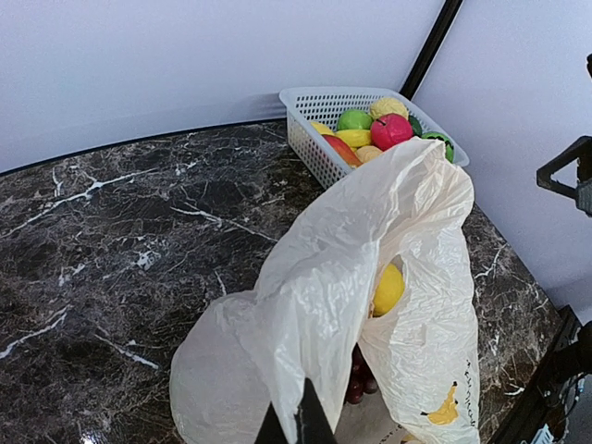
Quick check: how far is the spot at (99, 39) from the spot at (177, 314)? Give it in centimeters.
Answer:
41.3 cm
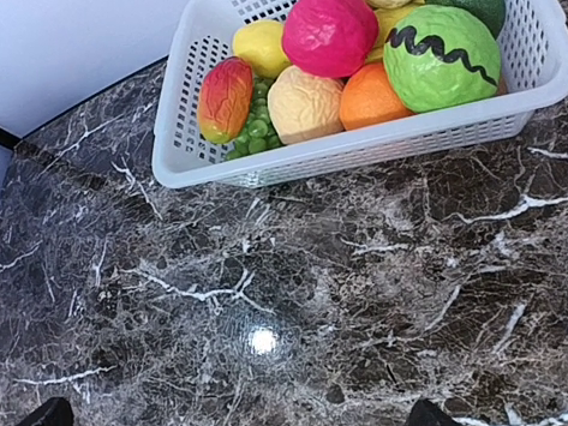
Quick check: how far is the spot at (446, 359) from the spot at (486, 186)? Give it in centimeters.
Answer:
14.0 cm
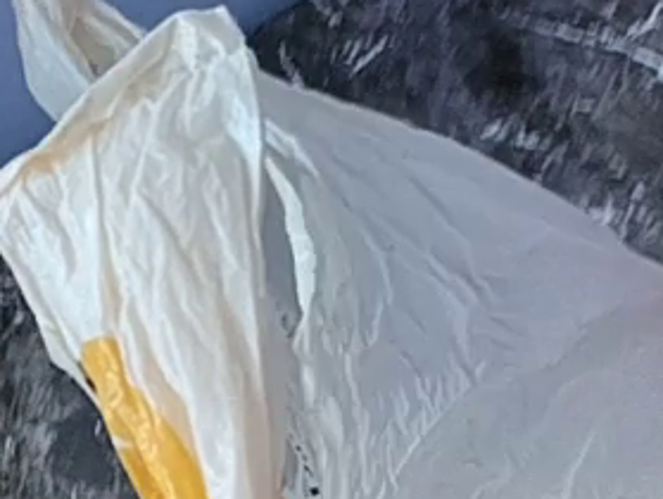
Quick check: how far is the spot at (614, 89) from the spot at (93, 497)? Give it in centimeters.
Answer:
46.8 cm
